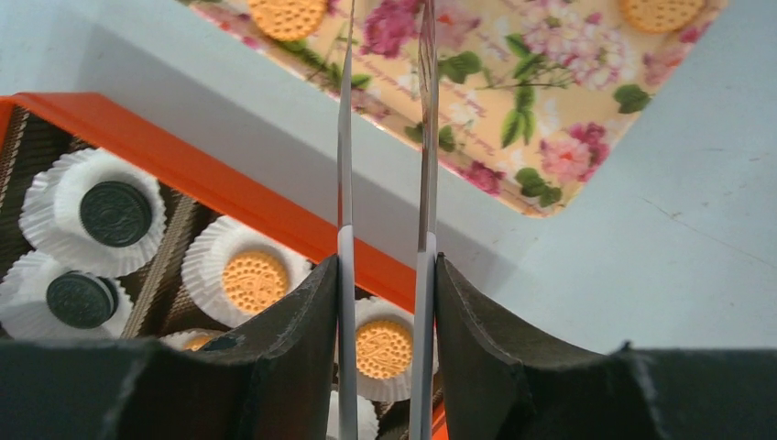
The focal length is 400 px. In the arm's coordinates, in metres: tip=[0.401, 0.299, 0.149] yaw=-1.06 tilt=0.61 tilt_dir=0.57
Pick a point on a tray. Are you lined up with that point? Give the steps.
Tray: pixel (554, 72)
Going straight down, the gripper lands at: (395, 190)
Gap right in the image ≈ 0.099 m
Gap up in the image ≈ 0.079 m
Image right, in the arm's axes = (cos(yaw), sin(yaw)) = (cos(-1.06), sin(-1.06)) = (0.489, -0.872)
Image up, in the arm's axes = (-sin(yaw), cos(yaw)) = (0.872, 0.489)
Move = gap right * image right + gap up * image up = 0.099 * (0.489, -0.872) + 0.079 * (0.872, 0.489) = (0.117, -0.048) m
Goal = tip + move = (0.401, 0.299) + (0.117, -0.048) = (0.518, 0.251) m
Length of the move = sqrt(0.117^2 + (-0.048)^2) = 0.126 m
Lined up (within 0.02 m)? 0.126 >= 0.02, so no
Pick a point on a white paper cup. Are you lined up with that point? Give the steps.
White paper cup: pixel (227, 238)
Going straight down, the gripper lands at: (395, 190)
Gap right in the image ≈ -0.119 m
Gap up in the image ≈ -0.034 m
Image right, in the arm's axes = (cos(yaw), sin(yaw)) = (cos(-1.06), sin(-1.06)) = (0.489, -0.872)
Image up, in the arm's axes = (-sin(yaw), cos(yaw)) = (0.872, 0.489)
Move = gap right * image right + gap up * image up = -0.119 * (0.489, -0.872) + (-0.034) * (0.872, 0.489) = (-0.088, 0.087) m
Goal = tip + move = (0.401, 0.299) + (-0.088, 0.087) = (0.313, 0.386) m
Length of the move = sqrt((-0.088)^2 + 0.087^2) = 0.124 m
Lined up (within 0.02 m)? 0.124 >= 0.02, so no
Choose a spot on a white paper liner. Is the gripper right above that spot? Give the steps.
White paper liner: pixel (55, 233)
Going straight down, the gripper lands at: (395, 190)
Gap right in the image ≈ -0.243 m
Gap up in the image ≈ -0.031 m
Image right, in the arm's axes = (cos(yaw), sin(yaw)) = (cos(-1.06), sin(-1.06)) = (0.489, -0.872)
Image up, in the arm's axes = (-sin(yaw), cos(yaw)) = (0.872, 0.489)
Move = gap right * image right + gap up * image up = -0.243 * (0.489, -0.872) + (-0.031) * (0.872, 0.489) = (-0.146, 0.197) m
Goal = tip + move = (0.401, 0.299) + (-0.146, 0.197) = (0.255, 0.496) m
Length of the move = sqrt((-0.146)^2 + 0.197^2) = 0.245 m
Lined up (within 0.02 m)? 0.245 >= 0.02, so no
